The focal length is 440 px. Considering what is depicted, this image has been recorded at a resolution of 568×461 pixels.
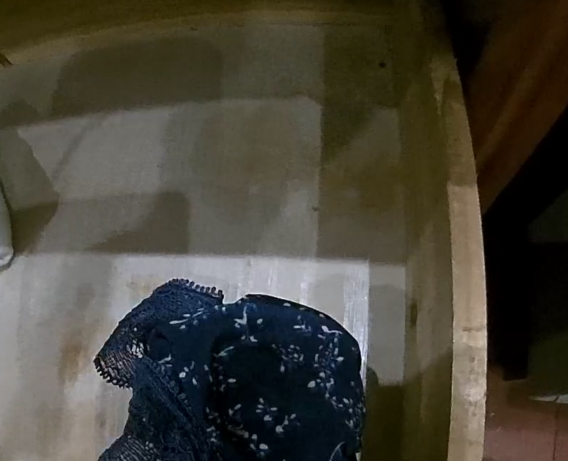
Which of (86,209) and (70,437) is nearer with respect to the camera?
(70,437)

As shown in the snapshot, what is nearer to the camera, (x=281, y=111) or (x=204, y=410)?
(x=204, y=410)

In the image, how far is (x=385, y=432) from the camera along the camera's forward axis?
163 millimetres

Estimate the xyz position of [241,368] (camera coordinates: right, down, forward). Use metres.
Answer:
(-0.009, 0.029, 0.089)

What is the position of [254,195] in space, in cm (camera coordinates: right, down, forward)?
(-1.4, -1.7, 20.6)

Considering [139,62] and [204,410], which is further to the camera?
[139,62]

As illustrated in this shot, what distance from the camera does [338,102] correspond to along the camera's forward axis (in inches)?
8.76

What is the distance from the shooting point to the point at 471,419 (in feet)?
0.322

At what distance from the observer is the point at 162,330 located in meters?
0.089

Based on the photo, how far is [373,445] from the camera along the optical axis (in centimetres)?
16.2

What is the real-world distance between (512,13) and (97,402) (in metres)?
0.220

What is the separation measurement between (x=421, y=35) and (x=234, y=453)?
0.506ft

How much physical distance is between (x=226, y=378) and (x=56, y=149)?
7.85 inches

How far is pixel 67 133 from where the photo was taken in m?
0.230

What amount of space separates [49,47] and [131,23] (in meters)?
0.062

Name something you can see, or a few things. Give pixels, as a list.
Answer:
- wooden drawer (126, 300)

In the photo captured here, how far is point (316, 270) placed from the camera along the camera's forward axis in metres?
0.191

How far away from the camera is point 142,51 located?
0.808ft
